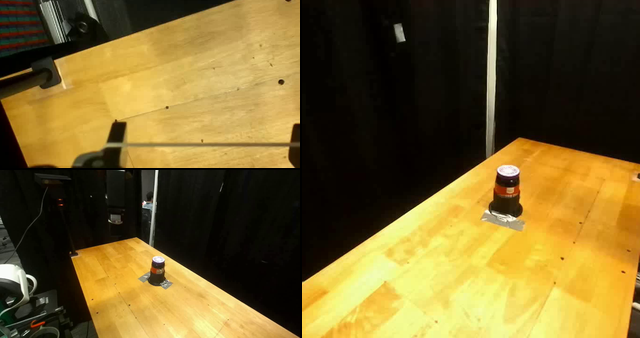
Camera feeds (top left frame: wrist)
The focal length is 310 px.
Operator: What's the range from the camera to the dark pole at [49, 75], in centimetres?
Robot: 58.1 centimetres, roughly.
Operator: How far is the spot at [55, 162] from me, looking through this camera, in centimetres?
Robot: I'd estimate 63.8 centimetres.
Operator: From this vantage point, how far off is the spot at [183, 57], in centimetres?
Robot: Around 53.0 centimetres.
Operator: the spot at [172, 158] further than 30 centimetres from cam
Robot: yep
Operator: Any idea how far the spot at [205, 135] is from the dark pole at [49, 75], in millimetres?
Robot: That's roughly 309 millimetres.
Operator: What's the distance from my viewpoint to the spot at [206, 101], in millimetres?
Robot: The depth is 540 millimetres.
